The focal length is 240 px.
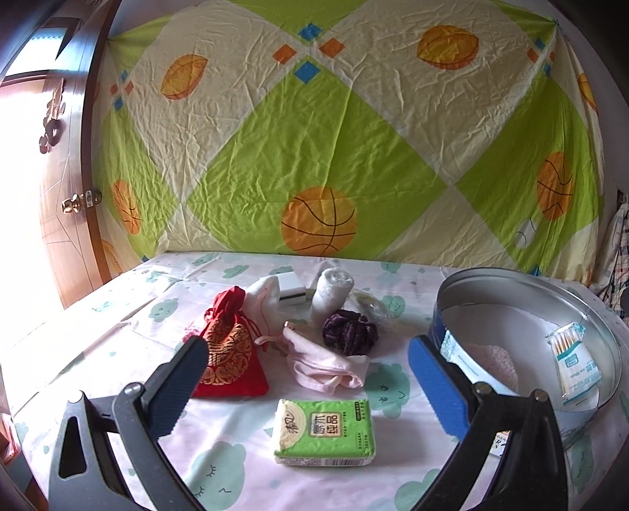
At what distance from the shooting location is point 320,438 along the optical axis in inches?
5.12

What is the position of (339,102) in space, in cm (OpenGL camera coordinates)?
(5.6, 29.0, -34.5)

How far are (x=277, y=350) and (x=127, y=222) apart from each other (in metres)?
0.64

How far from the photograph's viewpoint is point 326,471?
124 mm

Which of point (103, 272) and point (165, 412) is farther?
point (103, 272)

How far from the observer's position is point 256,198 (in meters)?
0.46

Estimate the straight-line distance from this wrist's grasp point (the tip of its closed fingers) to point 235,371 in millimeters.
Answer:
104

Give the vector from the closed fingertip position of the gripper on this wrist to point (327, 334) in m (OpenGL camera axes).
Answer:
(0.022, -0.036, -0.122)

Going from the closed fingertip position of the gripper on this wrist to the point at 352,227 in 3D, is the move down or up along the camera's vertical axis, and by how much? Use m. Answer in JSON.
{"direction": "up", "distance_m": 0.113}

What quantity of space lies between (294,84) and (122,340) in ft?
1.65

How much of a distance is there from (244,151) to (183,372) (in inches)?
17.22

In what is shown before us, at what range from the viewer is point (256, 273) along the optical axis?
459mm

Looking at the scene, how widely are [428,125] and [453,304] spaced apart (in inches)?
11.86

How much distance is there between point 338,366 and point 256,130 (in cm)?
41.9

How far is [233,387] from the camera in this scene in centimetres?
18.4

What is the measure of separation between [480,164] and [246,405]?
514mm

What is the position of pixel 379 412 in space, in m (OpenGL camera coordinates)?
(0.061, -0.122, -0.172)

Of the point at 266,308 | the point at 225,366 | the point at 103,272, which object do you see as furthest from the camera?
the point at 103,272

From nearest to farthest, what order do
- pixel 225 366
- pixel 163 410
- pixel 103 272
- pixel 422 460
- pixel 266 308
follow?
pixel 163 410, pixel 422 460, pixel 225 366, pixel 266 308, pixel 103 272

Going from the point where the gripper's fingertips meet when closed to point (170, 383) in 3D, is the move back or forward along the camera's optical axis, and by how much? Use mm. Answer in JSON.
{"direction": "back", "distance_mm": 60}

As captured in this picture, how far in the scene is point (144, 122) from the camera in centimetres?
42.6

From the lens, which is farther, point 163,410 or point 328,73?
point 328,73

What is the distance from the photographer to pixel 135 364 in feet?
0.70

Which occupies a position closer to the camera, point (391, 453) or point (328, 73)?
point (391, 453)

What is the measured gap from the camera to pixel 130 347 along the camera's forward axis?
24.0cm

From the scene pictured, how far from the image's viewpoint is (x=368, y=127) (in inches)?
13.91

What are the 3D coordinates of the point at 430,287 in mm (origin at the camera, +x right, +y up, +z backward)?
(212, -31, -376)
